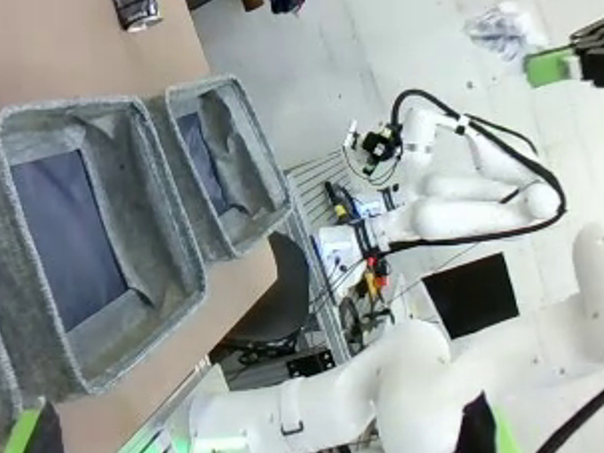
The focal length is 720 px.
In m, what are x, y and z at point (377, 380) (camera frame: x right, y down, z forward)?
(0.107, 0.211, 0.984)

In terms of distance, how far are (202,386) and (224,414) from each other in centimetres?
10.0

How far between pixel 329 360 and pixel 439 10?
223.7cm

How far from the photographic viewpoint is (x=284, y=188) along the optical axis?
1.089m

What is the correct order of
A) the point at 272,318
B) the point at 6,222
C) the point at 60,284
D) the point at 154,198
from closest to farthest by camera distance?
the point at 6,222 → the point at 60,284 → the point at 154,198 → the point at 272,318

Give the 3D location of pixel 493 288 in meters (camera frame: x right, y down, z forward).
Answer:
(0.808, 0.256, 2.976)

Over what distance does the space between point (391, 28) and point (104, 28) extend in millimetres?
3049

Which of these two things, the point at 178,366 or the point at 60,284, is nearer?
the point at 60,284

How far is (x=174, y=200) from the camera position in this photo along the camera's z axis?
0.739 metres

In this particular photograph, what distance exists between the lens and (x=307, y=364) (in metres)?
2.149

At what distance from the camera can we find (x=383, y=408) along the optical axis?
0.931 meters

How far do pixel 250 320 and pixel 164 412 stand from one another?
707 mm

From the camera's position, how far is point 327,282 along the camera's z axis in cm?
211.5

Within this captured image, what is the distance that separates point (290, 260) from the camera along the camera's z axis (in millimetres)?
1913

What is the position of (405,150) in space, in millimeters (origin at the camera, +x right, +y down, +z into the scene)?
(304, -220, 2094)

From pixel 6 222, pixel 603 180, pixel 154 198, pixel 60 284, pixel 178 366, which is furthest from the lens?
pixel 603 180

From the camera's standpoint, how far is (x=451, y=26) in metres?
3.655

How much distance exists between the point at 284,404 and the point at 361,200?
1691mm

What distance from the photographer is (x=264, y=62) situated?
3882 millimetres

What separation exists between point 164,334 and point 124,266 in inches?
4.98

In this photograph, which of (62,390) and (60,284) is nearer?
(62,390)

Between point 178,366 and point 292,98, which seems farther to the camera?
point 292,98

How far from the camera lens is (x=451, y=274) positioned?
295.0cm
